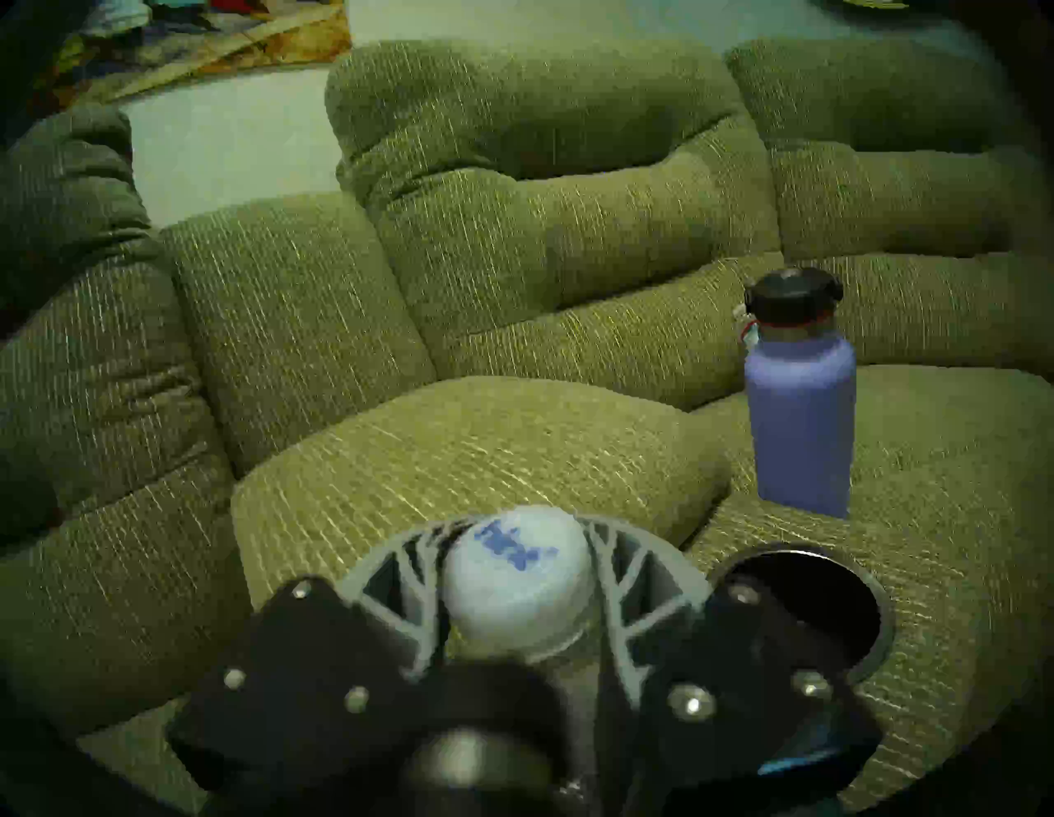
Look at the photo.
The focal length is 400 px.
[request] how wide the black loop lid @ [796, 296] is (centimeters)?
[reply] 5.7
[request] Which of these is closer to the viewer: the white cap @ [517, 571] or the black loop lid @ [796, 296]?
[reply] white cap
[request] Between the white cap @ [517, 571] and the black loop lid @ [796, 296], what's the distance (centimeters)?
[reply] 22.5
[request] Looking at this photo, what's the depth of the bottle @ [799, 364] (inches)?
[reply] 9.1
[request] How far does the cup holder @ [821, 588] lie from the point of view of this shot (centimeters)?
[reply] 22.2
